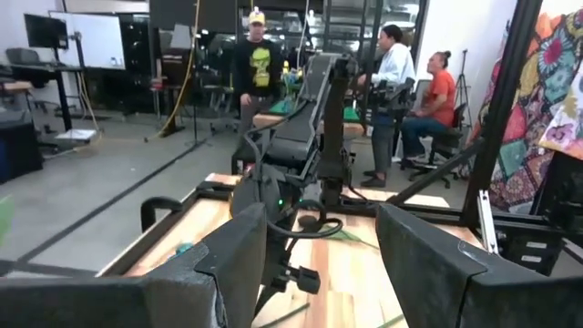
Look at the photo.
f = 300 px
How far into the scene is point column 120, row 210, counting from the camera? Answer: 245.9 cm
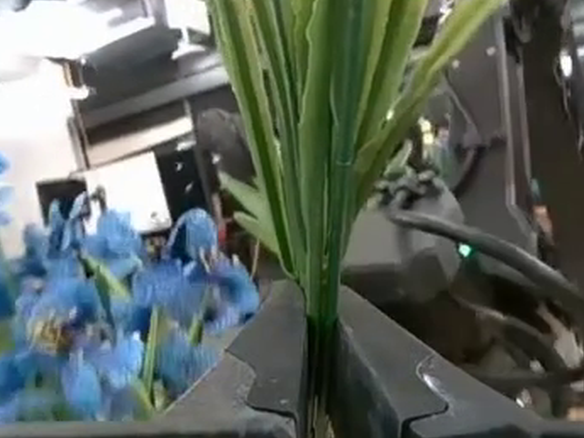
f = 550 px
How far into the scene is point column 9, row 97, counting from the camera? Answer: 406.9 cm
